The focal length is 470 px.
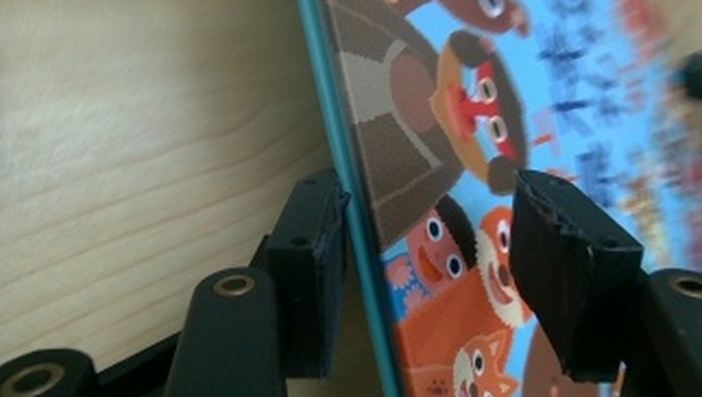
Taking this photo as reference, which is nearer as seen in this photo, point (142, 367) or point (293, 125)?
point (142, 367)

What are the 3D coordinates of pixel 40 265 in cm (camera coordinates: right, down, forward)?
(-7.5, 1.6, 12.0)

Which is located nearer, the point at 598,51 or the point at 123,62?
the point at 123,62

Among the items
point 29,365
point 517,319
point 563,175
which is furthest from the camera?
point 563,175

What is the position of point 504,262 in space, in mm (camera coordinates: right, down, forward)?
(49, 20, 146)

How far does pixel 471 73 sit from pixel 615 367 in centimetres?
10.8

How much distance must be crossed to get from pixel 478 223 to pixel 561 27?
112 millimetres

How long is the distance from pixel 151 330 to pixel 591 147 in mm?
178

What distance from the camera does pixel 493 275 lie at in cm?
14.0

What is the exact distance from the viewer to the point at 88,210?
0.126 meters

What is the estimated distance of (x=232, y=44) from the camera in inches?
5.94

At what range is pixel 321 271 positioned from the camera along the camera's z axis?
7.8 cm

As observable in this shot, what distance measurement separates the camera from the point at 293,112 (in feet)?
0.516

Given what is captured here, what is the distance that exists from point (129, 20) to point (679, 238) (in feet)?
0.836

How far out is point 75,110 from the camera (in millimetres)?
128

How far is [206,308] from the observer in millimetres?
68

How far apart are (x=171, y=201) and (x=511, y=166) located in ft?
0.360

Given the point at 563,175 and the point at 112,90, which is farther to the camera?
the point at 563,175

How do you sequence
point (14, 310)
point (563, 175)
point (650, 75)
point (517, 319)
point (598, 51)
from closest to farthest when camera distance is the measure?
1. point (14, 310)
2. point (517, 319)
3. point (563, 175)
4. point (598, 51)
5. point (650, 75)

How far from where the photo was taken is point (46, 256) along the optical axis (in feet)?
0.395

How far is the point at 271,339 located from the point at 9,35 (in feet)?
0.373

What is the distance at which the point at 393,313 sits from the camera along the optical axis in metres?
0.103

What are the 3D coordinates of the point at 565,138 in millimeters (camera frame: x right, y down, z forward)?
(87, -24, 185)
